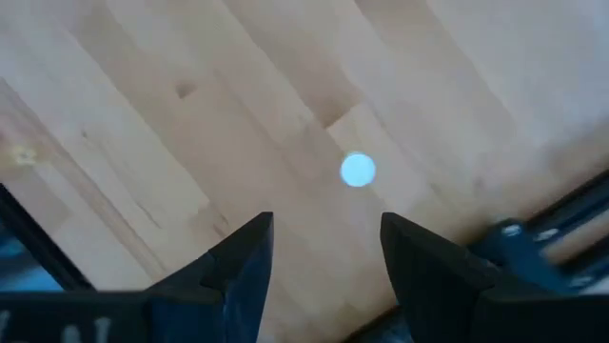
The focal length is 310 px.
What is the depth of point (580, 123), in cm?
26.8
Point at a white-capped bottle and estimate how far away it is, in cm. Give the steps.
Pixel: (358, 170)
Edge pixels: (340, 169), (375, 169)
Size in pixels = 375 - 340 = 35 px
Physical size ≈ 3.4 cm
Depth = focal length × physical size / size in pixels = 310 × 3.4 / 35 = 30.1 cm
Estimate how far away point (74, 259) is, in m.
0.366
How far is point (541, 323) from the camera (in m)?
0.044
